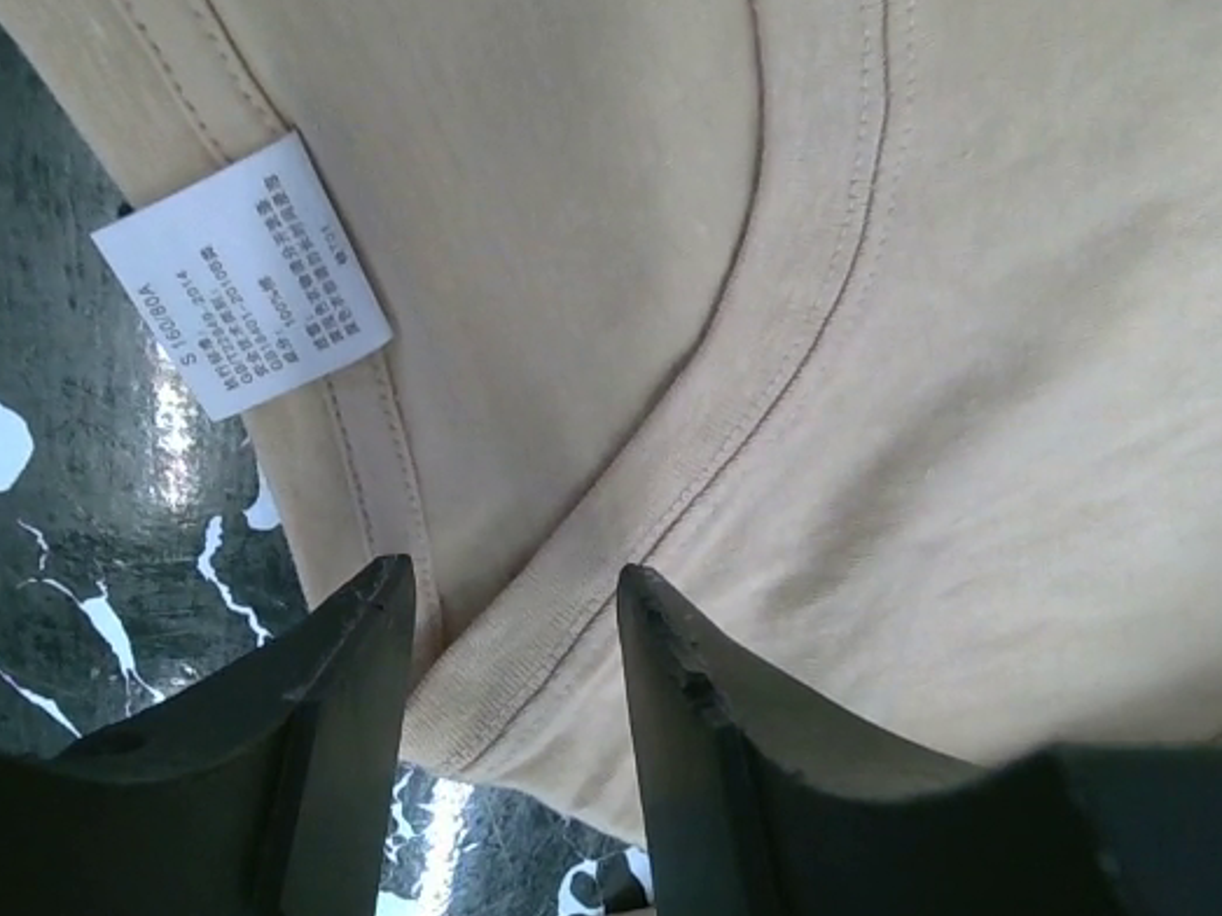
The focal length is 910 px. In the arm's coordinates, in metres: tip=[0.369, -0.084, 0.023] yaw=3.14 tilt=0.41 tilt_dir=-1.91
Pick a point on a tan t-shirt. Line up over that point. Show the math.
Tan t-shirt: pixel (816, 244)
Where the gripper would land: (507, 550)
Error right in the picture ≈ 0.047 m
Error up in the picture ≈ 0.053 m
Picture right, in the arm's axes = (cos(yaw), sin(yaw)) = (cos(3.14), sin(3.14)) = (-1.000, 0.002)
Picture up, in the arm's axes = (-sin(yaw), cos(yaw)) = (-0.002, -1.000)
Move = error right * picture right + error up * picture up = 0.047 * (-1.000, 0.002) + 0.053 * (-0.002, -1.000) = (-0.047, -0.053) m
Target = tip + move = (0.369, -0.084) + (-0.047, -0.053) = (0.322, -0.137) m
Distance to move = sqrt((-0.047)^2 + (-0.053)^2) = 0.071 m
Lined up to begin with (within 0.02 m)? 0.071 >= 0.02, so no
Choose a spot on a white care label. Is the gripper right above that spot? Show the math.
White care label: pixel (239, 272)
Where the gripper would land: (507, 550)
Error right in the picture ≈ -0.039 m
Error up in the picture ≈ 0.051 m
Picture right, in the arm's axes = (cos(yaw), sin(yaw)) = (cos(3.14), sin(3.14)) = (-1.000, 0.002)
Picture up, in the arm's axes = (-sin(yaw), cos(yaw)) = (-0.002, -1.000)
Move = error right * picture right + error up * picture up = -0.039 * (-1.000, 0.002) + 0.051 * (-0.002, -1.000) = (0.039, -0.051) m
Target = tip + move = (0.369, -0.084) + (0.039, -0.051) = (0.408, -0.135) m
Distance to move = sqrt(0.039^2 + (-0.051)^2) = 0.064 m
Lined up (within 0.02 m)? 0.064 >= 0.02, so no
